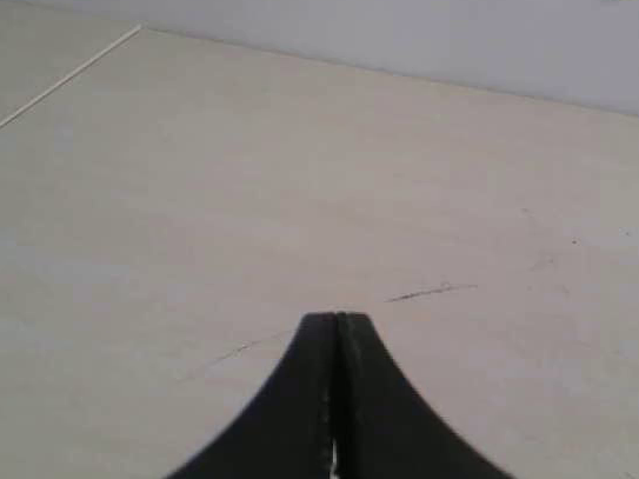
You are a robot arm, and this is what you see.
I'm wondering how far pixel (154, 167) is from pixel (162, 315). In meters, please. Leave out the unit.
0.164
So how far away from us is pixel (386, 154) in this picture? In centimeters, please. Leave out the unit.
52.7
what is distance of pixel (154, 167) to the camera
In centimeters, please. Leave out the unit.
47.5
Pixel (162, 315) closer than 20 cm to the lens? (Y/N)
N
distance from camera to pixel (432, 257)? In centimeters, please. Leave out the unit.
41.7
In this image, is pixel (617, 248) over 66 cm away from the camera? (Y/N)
N
